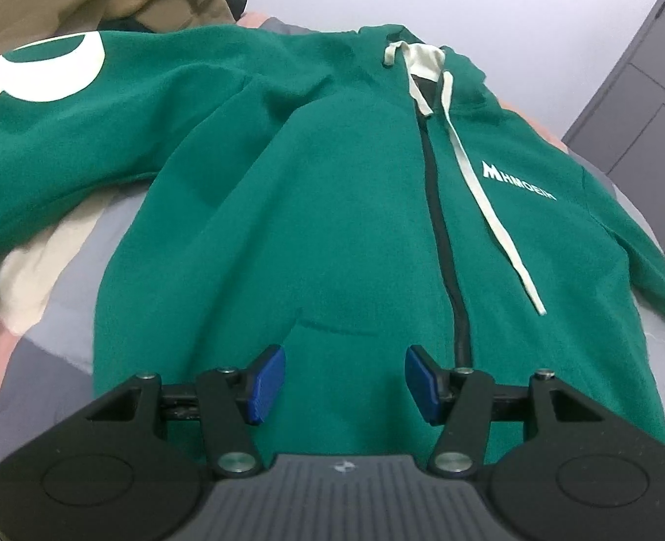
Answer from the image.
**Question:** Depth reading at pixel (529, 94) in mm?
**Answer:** Around 1373 mm

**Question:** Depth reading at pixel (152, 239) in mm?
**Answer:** Around 200 mm

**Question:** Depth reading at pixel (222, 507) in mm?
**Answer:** Around 50 mm

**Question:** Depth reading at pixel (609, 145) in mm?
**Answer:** Around 1194 mm

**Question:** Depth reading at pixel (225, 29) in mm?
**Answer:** Around 277 mm

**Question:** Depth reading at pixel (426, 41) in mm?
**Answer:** Around 1256 mm

